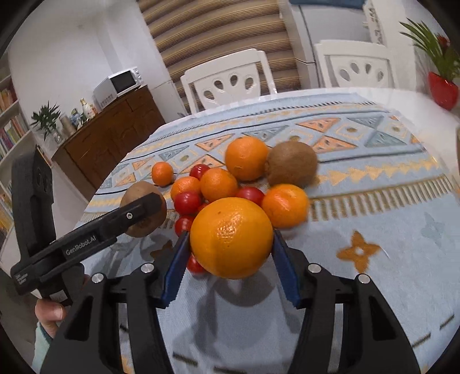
Pushing the large orange @ <232, 231> to the kiwi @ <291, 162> moves it, in depth from the camera, farther
Vertical direction in the photo, the kiwi to the large orange @ <232, 231>: down.
